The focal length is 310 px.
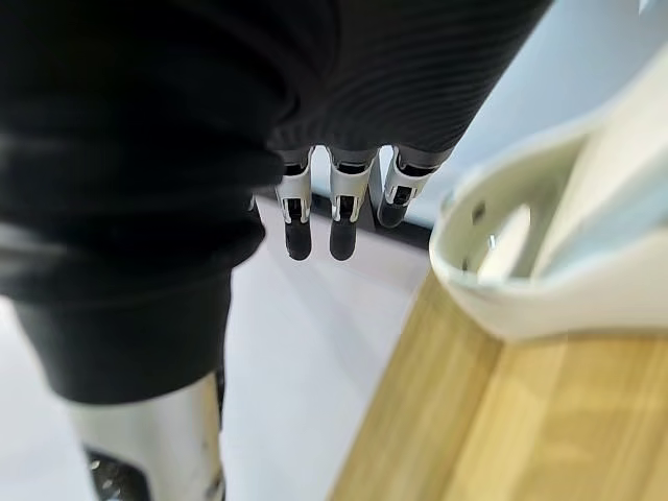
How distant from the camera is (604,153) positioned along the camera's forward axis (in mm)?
127

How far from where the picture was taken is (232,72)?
1.57 inches

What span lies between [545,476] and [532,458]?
0.011 metres

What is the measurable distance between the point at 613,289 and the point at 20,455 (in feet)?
1.870

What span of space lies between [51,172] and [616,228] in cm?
14.7

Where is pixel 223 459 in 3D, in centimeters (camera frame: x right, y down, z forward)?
(-10.7, 20.8, 33.0)

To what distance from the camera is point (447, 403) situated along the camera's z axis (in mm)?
236

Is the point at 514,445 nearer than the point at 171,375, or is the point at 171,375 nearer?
the point at 171,375

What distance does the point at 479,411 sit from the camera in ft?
0.676

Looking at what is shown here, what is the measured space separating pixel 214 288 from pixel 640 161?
0.473 ft

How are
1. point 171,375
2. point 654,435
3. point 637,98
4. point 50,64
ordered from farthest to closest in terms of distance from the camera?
1. point 637,98
2. point 654,435
3. point 171,375
4. point 50,64

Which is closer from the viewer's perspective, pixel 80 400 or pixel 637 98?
pixel 80 400

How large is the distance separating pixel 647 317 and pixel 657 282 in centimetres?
1.7

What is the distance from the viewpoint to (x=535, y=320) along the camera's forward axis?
0.146 metres

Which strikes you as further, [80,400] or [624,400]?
[624,400]

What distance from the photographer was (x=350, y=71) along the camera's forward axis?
52mm

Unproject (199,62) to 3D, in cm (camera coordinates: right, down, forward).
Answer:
(-1.5, -2.3, 3.7)

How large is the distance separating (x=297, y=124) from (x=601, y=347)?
138mm

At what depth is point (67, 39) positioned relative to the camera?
0.030 metres

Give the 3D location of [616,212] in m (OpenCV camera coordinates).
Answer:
(0.101, -0.017, 0.108)

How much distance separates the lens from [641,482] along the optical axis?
81 millimetres

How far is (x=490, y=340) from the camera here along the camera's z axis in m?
0.235

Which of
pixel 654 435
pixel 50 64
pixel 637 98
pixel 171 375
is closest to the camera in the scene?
pixel 50 64
